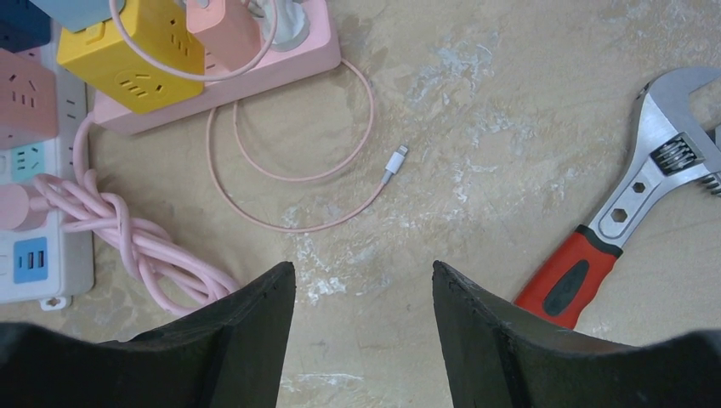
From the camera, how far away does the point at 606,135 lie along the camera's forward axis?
0.241m

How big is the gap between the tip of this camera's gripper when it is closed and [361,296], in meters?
0.123

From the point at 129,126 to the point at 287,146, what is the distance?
0.130 m

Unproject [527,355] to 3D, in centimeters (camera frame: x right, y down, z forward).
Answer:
(2.7, 2.5, 6.1)

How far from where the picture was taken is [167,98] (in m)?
0.259

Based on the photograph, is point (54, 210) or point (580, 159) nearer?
point (580, 159)

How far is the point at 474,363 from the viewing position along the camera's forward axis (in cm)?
9.0

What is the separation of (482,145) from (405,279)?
108 millimetres

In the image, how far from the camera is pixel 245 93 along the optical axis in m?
0.278

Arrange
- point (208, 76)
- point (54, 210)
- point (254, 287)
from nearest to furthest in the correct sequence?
point (254, 287), point (208, 76), point (54, 210)

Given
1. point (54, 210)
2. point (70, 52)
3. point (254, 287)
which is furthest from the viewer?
point (54, 210)

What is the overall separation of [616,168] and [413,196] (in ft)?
0.438

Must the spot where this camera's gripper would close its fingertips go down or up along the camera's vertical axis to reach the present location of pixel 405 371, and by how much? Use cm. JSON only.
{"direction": "down", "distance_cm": 8.6}

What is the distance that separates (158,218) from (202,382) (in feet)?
0.930

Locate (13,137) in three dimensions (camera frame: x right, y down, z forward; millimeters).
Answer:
(-279, -57, 288)

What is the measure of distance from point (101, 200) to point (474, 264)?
27.6 cm

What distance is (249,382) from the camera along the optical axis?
0.292 feet

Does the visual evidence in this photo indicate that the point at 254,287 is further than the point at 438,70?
No

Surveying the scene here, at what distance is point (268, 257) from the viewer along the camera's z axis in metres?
0.283

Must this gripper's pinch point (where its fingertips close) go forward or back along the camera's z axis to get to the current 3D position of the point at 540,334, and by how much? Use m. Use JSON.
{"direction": "back", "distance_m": 0.073}

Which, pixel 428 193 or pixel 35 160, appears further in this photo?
pixel 35 160

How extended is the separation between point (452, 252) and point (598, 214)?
93mm

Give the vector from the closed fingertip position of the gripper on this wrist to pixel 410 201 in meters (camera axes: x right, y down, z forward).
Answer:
(0.033, -0.032, 0.116)

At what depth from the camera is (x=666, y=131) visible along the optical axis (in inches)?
8.70

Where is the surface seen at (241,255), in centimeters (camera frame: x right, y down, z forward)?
(-9.8, 3.6, 28.8)

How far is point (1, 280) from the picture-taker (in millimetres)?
295

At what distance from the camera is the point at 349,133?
278 millimetres
